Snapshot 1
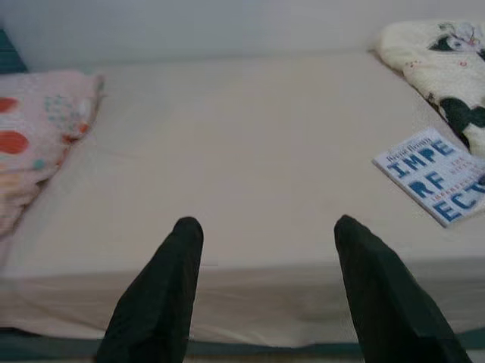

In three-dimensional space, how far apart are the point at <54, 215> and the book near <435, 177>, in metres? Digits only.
0.727

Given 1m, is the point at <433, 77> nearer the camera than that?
yep

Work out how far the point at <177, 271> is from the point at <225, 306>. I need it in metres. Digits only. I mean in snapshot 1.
0.505

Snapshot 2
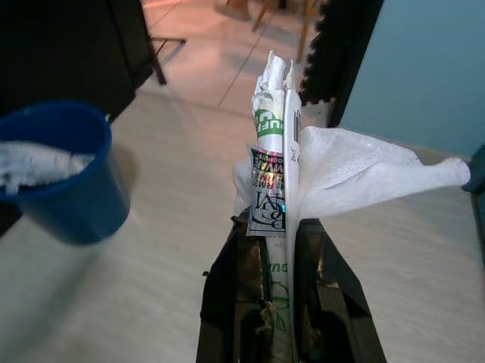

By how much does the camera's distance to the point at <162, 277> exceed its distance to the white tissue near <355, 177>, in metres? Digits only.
0.703

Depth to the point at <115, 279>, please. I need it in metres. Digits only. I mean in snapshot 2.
0.803

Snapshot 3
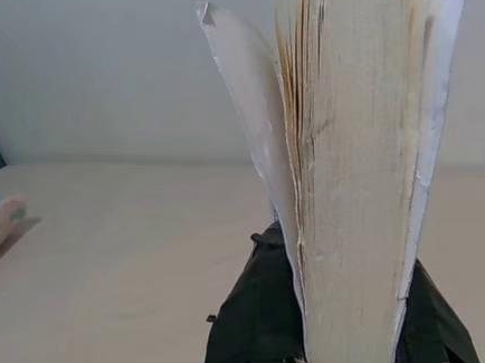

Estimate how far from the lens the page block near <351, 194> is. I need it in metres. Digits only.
0.069

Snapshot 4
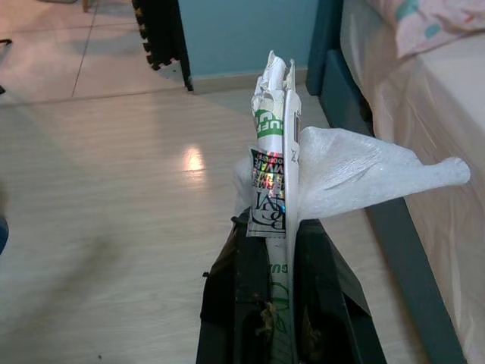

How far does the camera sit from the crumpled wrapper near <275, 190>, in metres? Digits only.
0.073

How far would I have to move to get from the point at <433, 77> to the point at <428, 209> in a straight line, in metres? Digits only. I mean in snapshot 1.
0.438

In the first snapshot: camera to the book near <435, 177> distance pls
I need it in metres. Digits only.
0.570

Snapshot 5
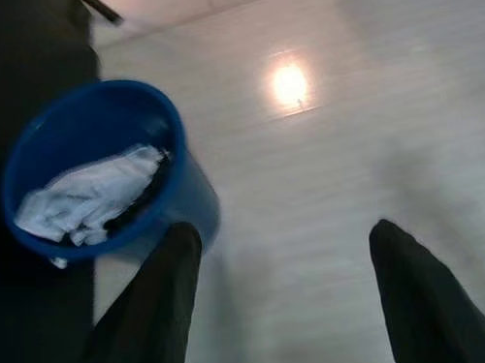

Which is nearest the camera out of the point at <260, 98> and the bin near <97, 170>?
bin near <97, 170>

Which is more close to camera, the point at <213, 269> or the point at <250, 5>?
point at <213, 269>

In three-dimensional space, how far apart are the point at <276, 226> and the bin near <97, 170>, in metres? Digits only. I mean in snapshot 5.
0.341

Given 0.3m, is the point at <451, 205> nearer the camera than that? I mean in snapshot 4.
nope

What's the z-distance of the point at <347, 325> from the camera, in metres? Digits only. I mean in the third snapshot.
0.066

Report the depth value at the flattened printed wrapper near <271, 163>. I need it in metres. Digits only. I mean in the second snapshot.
0.075

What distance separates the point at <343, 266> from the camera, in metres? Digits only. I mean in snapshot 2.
0.072

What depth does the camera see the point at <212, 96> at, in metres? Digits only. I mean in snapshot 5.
0.909

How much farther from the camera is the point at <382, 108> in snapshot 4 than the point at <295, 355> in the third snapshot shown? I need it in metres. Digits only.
0.538

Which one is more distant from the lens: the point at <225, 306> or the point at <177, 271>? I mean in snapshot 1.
point at <225, 306>

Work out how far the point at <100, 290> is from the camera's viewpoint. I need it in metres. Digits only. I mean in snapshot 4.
0.776

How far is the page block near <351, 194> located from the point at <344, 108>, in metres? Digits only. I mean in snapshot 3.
0.014

